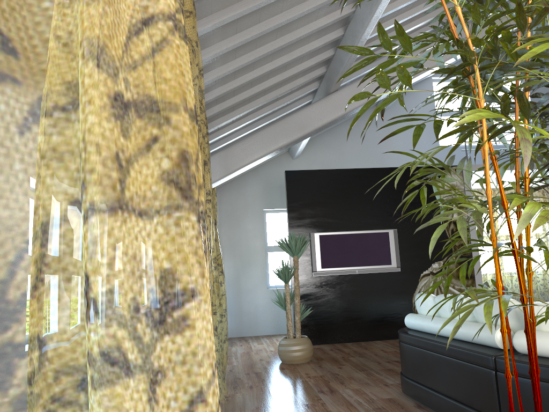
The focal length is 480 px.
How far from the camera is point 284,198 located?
8903mm

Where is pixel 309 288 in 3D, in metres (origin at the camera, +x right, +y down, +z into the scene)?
(0.51, 1.21, 7.01)

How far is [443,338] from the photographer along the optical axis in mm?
3234

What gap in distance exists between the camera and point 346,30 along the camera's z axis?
4760mm

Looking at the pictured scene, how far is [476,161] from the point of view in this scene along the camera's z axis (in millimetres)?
9403

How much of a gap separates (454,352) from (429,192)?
480cm

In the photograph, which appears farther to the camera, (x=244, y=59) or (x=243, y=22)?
(x=244, y=59)

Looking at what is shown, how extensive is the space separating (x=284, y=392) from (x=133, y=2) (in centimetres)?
1066

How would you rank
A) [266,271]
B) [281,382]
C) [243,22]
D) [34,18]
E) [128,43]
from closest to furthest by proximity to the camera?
[243,22], [281,382], [34,18], [266,271], [128,43]

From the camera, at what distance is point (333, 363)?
5.38 meters

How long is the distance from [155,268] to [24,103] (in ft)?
25.1

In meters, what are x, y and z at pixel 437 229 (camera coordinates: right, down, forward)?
(0.52, 0.07, 1.53)

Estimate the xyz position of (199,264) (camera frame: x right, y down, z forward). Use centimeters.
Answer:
(-177, 136, 1115)

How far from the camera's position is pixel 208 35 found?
11.5 feet

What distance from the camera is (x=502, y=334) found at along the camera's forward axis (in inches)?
55.8

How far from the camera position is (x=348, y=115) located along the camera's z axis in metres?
6.01

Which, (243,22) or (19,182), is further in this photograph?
(19,182)

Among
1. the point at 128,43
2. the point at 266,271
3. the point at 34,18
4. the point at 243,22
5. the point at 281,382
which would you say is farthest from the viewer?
the point at 128,43

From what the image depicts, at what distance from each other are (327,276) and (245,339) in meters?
1.97

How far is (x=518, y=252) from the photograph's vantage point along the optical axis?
1591 millimetres

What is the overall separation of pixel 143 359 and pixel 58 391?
234 cm

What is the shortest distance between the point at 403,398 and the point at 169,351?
35.7 ft

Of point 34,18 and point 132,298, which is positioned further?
point 132,298
